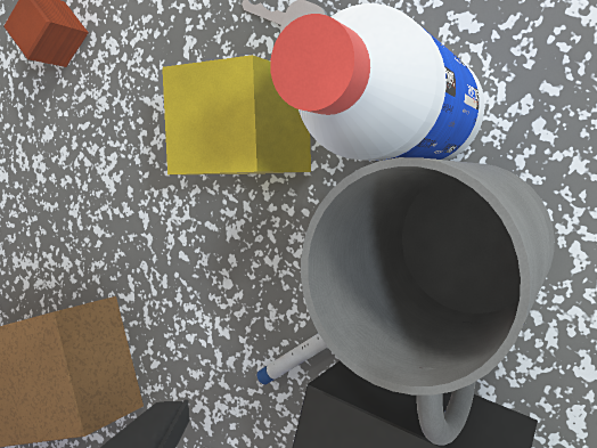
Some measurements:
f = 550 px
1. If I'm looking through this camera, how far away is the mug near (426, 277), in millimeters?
296
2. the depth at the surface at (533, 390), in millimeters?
276
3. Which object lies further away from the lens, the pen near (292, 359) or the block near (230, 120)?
pen
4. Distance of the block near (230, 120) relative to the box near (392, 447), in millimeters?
177
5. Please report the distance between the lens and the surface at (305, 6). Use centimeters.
31.9
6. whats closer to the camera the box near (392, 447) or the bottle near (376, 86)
bottle
